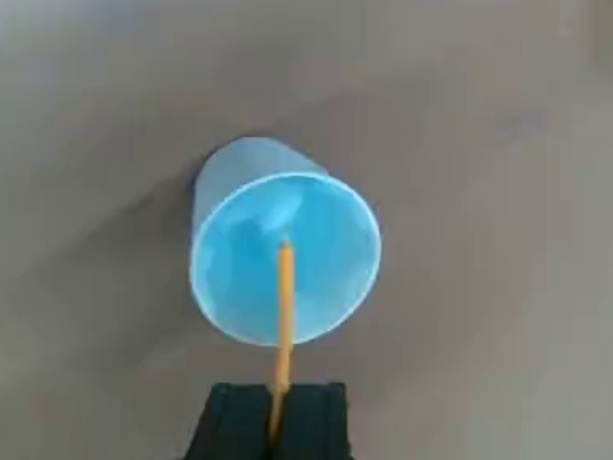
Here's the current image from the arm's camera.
For this image, determine the depth of the surface at (312, 226). I need it in mm. Write numbers in words.
three hundred two millimetres
If I'm looking through this camera, how far away is the blue IKEA cup at (334, 250)? I need it in mm. Write numbers in words.
two hundred eighty millimetres
How far does the camera sit from the surface at (5, 349)? I need it in mm. Write numbers in words.
three hundred twelve millimetres
